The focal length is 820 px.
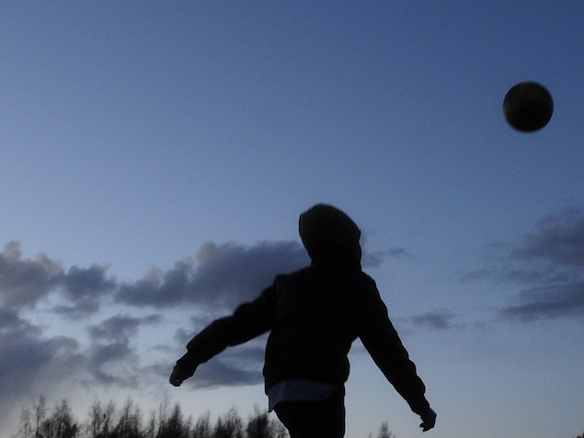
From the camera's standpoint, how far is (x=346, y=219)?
3629mm

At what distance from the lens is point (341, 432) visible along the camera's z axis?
127 inches

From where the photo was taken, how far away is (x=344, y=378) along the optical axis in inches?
131

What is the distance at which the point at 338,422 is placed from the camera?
3.25 metres

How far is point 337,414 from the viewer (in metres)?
3.26

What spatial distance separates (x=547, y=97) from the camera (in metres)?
7.95

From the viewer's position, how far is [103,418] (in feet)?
221

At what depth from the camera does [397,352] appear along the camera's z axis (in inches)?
136

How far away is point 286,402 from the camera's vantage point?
322cm
